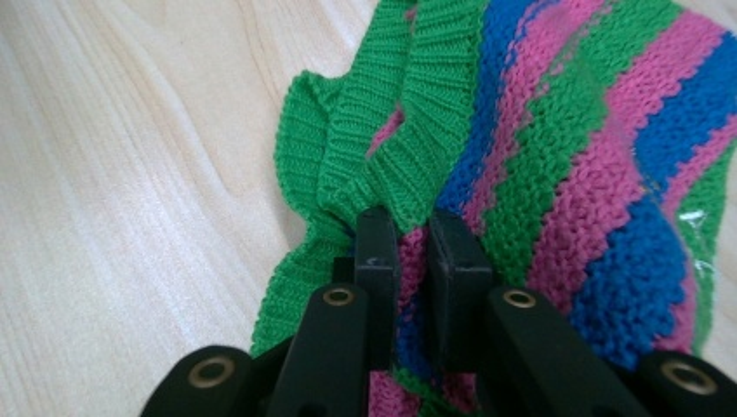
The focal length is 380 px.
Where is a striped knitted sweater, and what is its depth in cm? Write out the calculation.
Pixel: (532, 115)
Edge pixels: (292, 207), (722, 207)
Span in pixels = 722 − 292 = 430 px
Actual span ≈ 9.9 cm
Distance = focal length × actual span ÷ span in pixels = 380 × 9.9 ÷ 430 = 8.7 cm
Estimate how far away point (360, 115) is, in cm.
10.4
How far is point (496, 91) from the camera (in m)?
0.089
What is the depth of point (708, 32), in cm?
8.8
